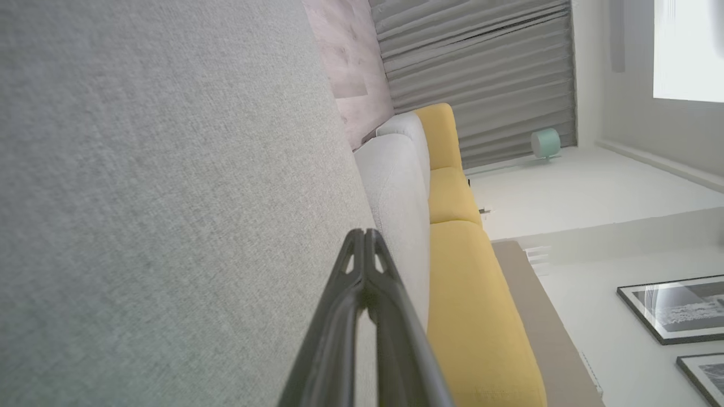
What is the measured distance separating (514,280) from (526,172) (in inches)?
74.57

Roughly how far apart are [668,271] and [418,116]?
219.3 cm

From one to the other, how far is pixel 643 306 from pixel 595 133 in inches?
100.77

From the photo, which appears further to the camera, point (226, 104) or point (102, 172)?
point (226, 104)

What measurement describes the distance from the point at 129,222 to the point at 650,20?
11.988ft

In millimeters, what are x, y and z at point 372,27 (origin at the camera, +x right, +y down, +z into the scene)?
(121, -2127, 3076)

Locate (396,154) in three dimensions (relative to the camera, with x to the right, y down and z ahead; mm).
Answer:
(139, -242, 1098)

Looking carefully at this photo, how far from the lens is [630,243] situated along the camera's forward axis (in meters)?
1.75

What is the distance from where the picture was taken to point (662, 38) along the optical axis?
2047 millimetres

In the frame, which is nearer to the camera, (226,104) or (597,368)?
(226,104)

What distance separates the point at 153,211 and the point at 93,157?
0.03 m

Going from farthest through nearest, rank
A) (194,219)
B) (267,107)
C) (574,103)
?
(574,103)
(267,107)
(194,219)

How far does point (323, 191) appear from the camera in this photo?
0.27m

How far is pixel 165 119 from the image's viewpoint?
5.17 inches

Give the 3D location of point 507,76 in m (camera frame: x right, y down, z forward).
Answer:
(1.685, -1.613, 3.150)

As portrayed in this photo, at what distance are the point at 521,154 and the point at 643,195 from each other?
166.8 centimetres

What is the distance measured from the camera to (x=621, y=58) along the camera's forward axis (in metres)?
2.59

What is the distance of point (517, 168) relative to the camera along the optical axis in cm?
317.2

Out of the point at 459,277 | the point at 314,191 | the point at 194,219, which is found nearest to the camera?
the point at 194,219

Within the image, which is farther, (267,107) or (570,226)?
(570,226)

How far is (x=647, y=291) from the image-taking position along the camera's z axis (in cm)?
148.2

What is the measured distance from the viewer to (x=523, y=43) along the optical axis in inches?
117.81

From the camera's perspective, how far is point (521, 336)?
0.92 meters
